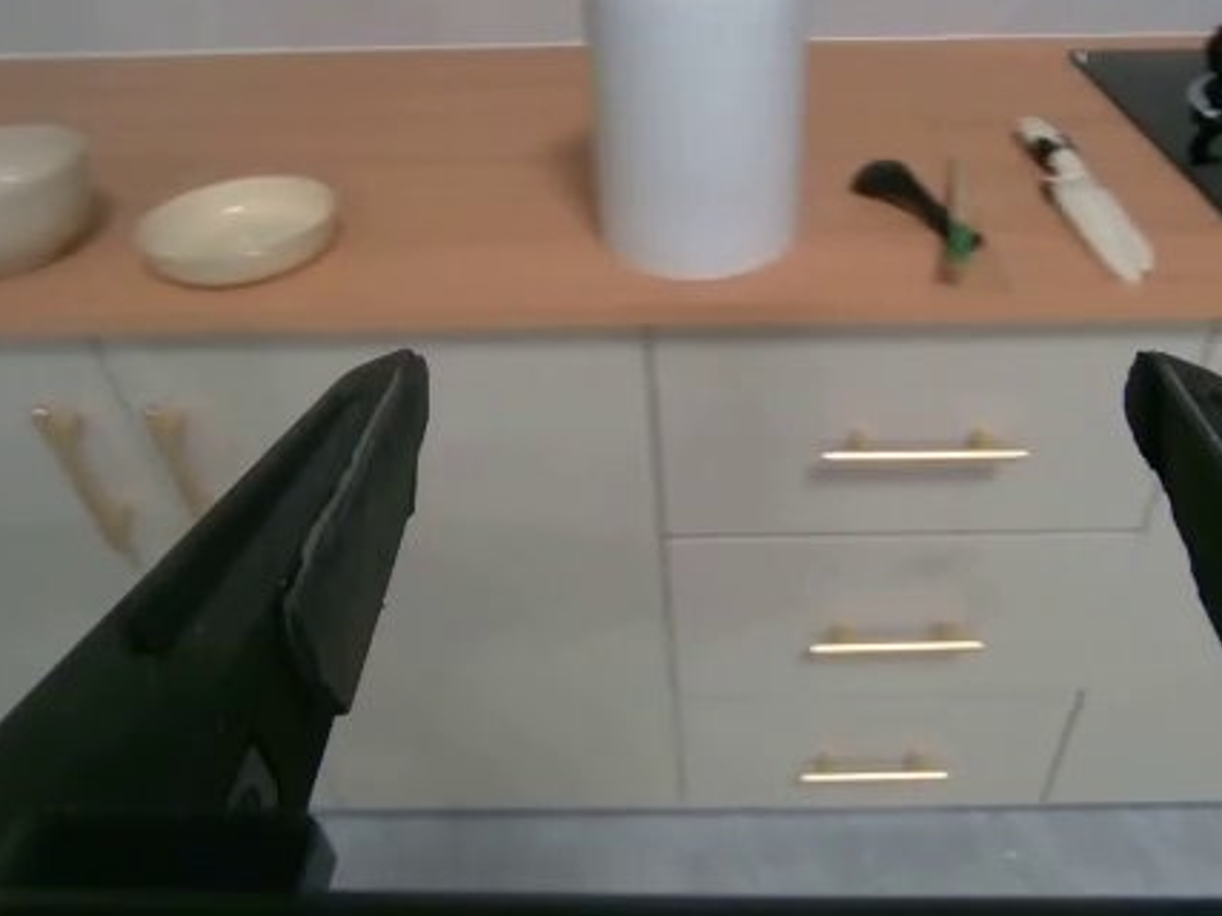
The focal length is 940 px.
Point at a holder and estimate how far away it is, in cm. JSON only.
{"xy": [696, 98], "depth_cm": 54.1}
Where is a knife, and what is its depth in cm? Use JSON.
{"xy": [1083, 196], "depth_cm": 68.3}
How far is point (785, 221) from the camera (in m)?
0.630
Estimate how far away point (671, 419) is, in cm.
67.0
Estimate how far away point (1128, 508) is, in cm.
73.1
